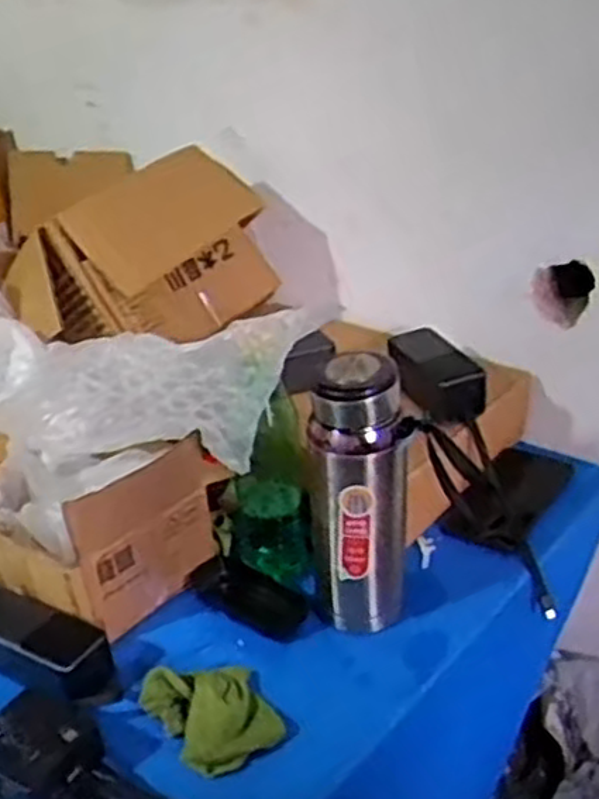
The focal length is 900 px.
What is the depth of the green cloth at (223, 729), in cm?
70.9
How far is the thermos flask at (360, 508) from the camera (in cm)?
74.8
